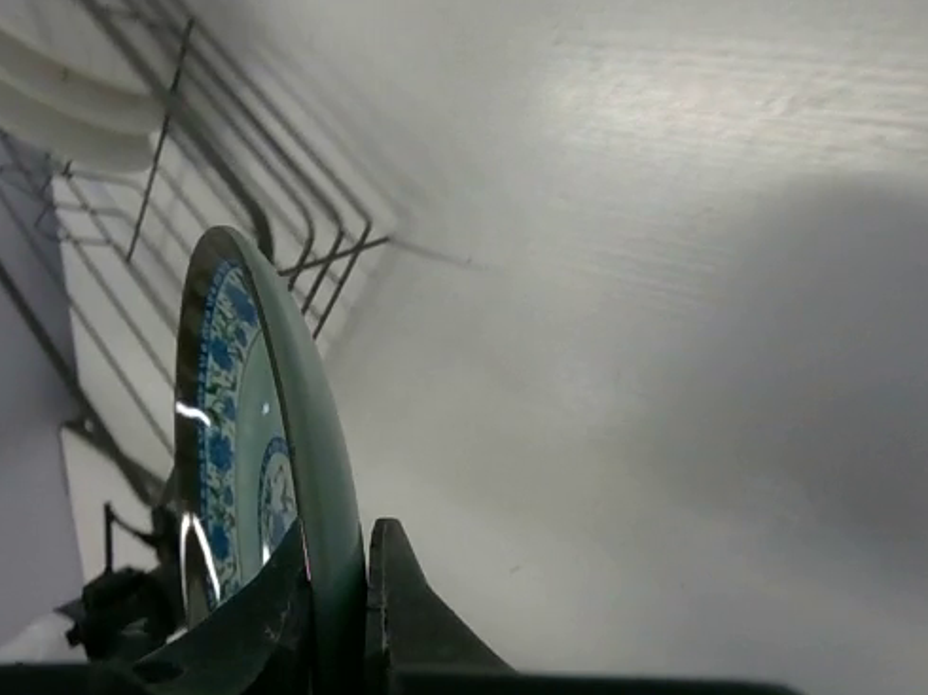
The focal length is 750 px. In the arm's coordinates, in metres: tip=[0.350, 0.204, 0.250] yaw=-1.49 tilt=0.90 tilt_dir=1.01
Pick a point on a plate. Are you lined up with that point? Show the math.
Plate: at (12, 110)
Going straight down, the gripper lands at: (769, 336)
Error right in the image ≈ -0.366 m
Error up in the image ≈ 0.090 m
Image right, in the arm's axes = (cos(yaw), sin(yaw)) = (cos(-1.49), sin(-1.49)) = (0.081, -0.997)
Image up, in the arm's axes = (-sin(yaw), cos(yaw)) = (0.997, 0.081)
Move = error right * image right + error up * image up = -0.366 * (0.081, -0.997) + 0.090 * (0.997, 0.081) = (0.060, 0.372) m
Target = tip + move = (0.350, 0.204) + (0.060, 0.372) = (0.410, 0.576) m
Distance to move = sqrt(0.060^2 + 0.372^2) = 0.377 m
Lined up (within 0.02 m)? 0.377 >= 0.02, so no
